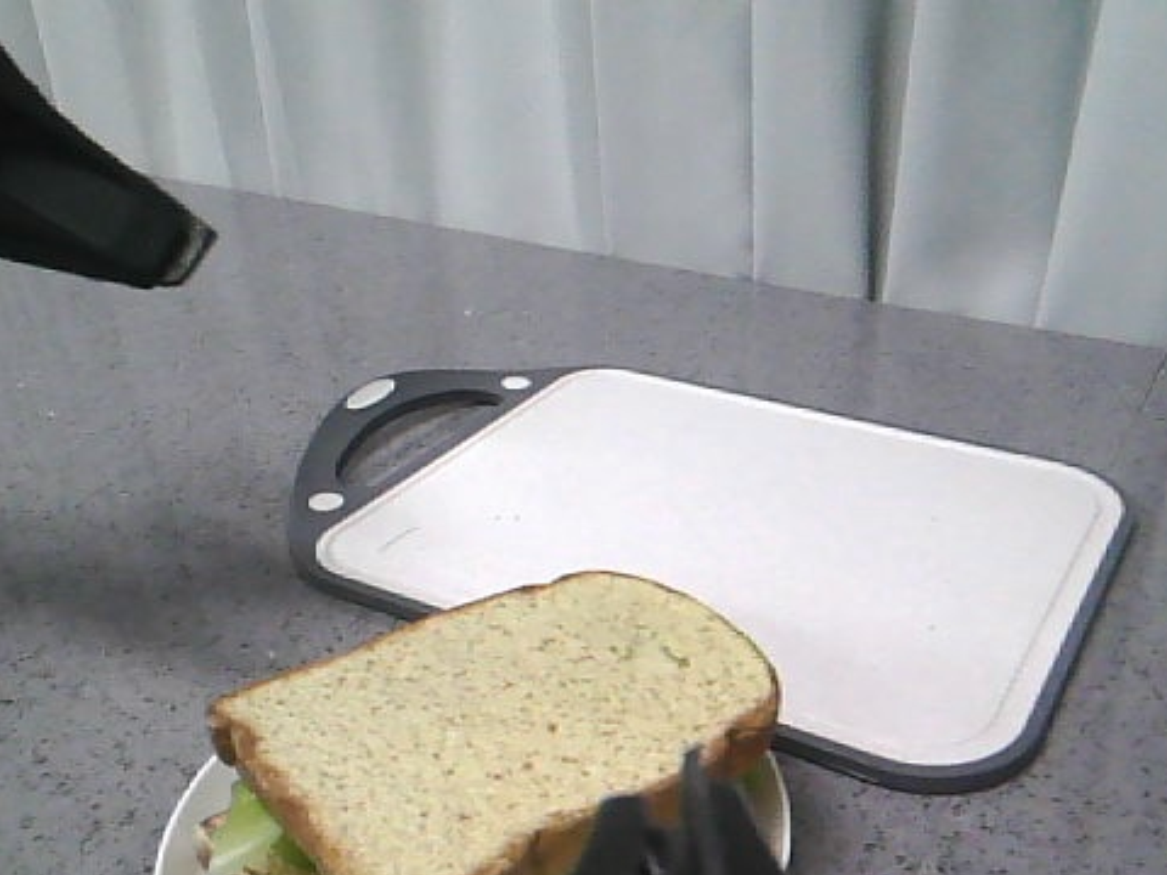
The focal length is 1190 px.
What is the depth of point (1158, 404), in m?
0.641
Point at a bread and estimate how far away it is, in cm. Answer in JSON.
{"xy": [441, 759], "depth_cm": 31.6}
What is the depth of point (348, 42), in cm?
88.5
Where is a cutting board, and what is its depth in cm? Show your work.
Pixel: (915, 577)
Edge pixels: (299, 465), (1077, 648)
Size in the image = sqrt((1077 - 299)^2 + (648 - 465)^2) = 799 px
Real size: about 35.7 cm
Depth = focal length * real size / size in the image = 1190 * 35.7 / 799 = 53.2 cm
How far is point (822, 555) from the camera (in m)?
0.506
